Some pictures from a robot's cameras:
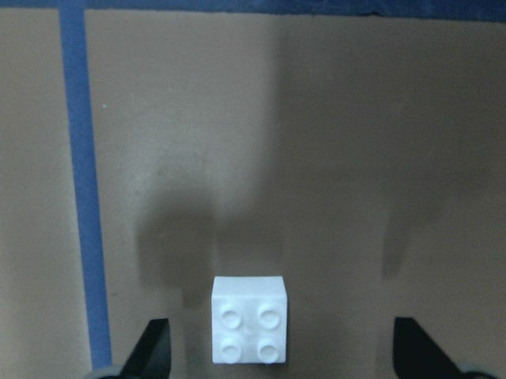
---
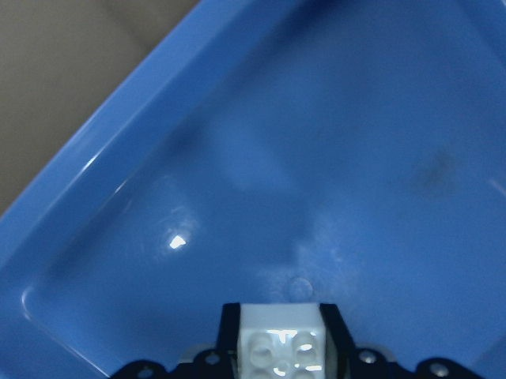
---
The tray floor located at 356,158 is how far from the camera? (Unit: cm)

19.5

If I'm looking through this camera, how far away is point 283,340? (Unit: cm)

12.5

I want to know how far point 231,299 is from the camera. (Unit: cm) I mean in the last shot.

20.8

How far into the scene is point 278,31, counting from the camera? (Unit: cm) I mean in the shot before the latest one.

15.9

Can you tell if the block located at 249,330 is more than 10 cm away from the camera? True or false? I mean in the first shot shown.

true

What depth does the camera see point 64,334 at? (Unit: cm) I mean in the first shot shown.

18.5

